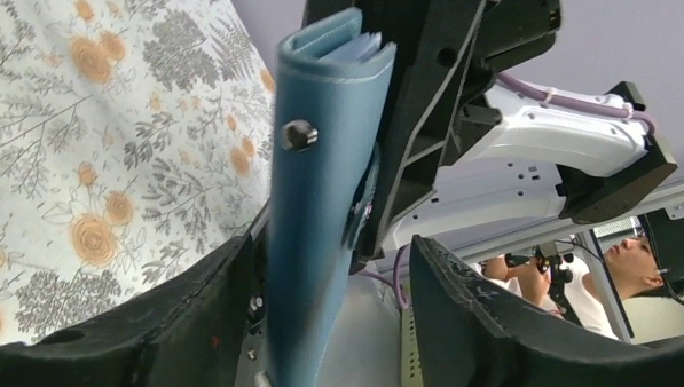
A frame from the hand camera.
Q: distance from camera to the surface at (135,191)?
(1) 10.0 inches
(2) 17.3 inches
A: (2) 17.3 inches
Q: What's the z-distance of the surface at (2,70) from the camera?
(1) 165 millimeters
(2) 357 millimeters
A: (2) 357 millimeters
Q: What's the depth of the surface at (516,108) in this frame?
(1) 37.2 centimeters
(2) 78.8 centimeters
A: (1) 37.2 centimeters
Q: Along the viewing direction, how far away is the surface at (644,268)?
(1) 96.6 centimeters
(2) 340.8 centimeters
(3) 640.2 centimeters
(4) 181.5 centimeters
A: (1) 96.6 centimeters
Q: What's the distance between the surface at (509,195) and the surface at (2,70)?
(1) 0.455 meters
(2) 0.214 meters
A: (1) 0.455 meters
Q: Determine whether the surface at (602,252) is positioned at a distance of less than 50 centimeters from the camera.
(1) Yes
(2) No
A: (2) No
